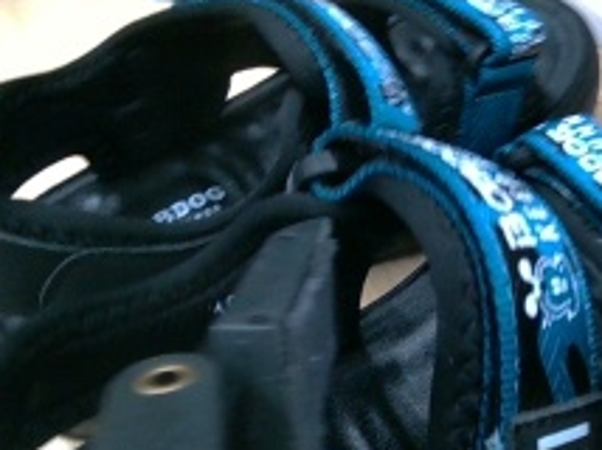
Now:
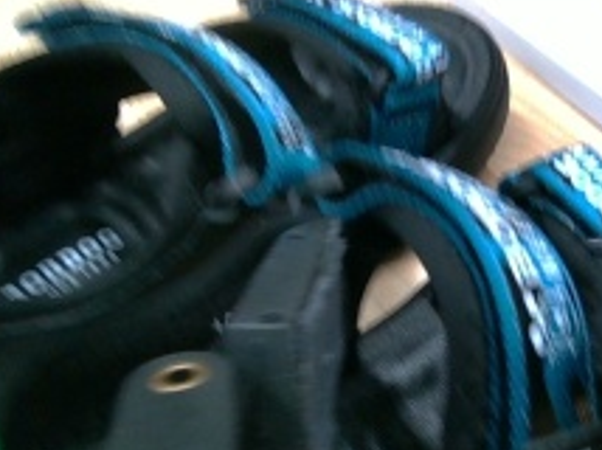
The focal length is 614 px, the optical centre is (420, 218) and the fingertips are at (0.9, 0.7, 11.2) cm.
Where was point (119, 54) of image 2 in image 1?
[238, 8]
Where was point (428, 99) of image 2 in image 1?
[522, 76]
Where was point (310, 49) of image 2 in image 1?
[412, 22]
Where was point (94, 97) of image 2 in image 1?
[211, 56]
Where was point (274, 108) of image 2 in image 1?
[380, 70]
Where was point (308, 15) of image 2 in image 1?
out of view
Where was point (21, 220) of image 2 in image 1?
[139, 174]
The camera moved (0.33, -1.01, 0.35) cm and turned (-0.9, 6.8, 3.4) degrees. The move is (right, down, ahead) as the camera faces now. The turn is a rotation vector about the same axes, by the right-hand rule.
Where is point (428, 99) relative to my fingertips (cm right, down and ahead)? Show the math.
Same point in image 1: (522, 76)
Lens distortion: small
Corrected for the turn = (522, 76) rotated by (0.9, -6.8, -3.4) degrees = (440, 64)
Parallax in y = 64 - 99 = -35 px
Pixels from centre = 64 - 218 = -154 px
Depth = (focal length * move down - pixels from centre * move ahead) / parallax = (614 * (-1.01) - (-154) * 0.35) / (-35) = (-620.14 - (-53.9)) / (-35) = -566.24 / (-35) = 16.2 cm
Right of the camera = (x - centre x) * depth / focal length = (428 - 420) * 16.2 / 614 = 0.2 cm
Down from the camera = (y - centre y) * depth / focal length = (99 - 218) * 16.2 / 614 = -3.1 cm
From the fingertips = (right, down, depth) - fingertips = (0.2, -3.1, 16.2) - (0.9, 0.7, 11.2) = (-0.7, -3.8, 5.0) cm
Between the fingers? no
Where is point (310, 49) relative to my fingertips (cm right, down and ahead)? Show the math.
Same point in image 1: (412, 22)
Lens distortion: small
Corrected for the turn = (412, 22) rotated by (0.9, -6.8, -3.4) degrees = (326, 12)
Parallax in y = 12 - 49 = -37 px
Pixels from centre = 12 - 218 = -206 px
Depth = (focal length * move down - pixels from centre * move ahead) / parallax = (614 * (-1.01) - (-206) * 0.35) / (-37) = (-620.14 - (-72.1)) / (-37) = -548.04 / (-37) = 14.8 cm
Right of the camera = (x - centre x) * depth / focal length = (310 - 420) * 14.8 / 614 = -2.7 cm
Down from the camera = (y - centre y) * depth / focal length = (49 - 218) * 14.8 / 614 = -4.1 cm
From the fingertips = (right, down, depth) - fingertips = (-2.7, -4.1, 14.8) - (0.9, 0.7, 11.2) = (-3.6, -4.8, 3.6) cm
Between the fingers? no
